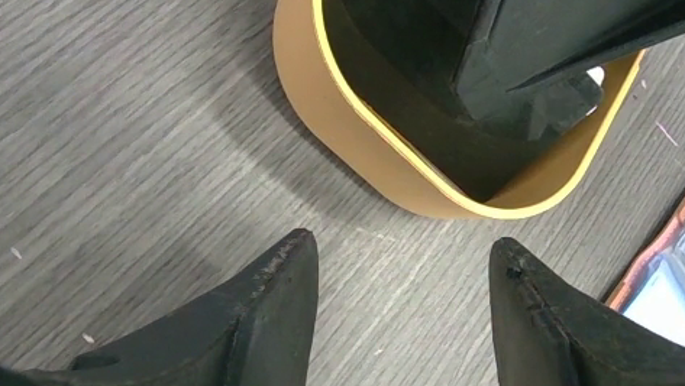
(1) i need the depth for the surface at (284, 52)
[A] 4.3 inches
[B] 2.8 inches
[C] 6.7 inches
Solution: C
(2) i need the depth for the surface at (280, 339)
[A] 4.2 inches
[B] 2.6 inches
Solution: A
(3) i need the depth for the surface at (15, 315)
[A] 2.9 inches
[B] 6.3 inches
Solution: B
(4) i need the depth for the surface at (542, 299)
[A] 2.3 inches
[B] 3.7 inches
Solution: B
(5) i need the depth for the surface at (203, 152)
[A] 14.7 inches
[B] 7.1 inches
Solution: B
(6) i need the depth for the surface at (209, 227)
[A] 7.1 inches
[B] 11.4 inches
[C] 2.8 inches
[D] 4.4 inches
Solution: A
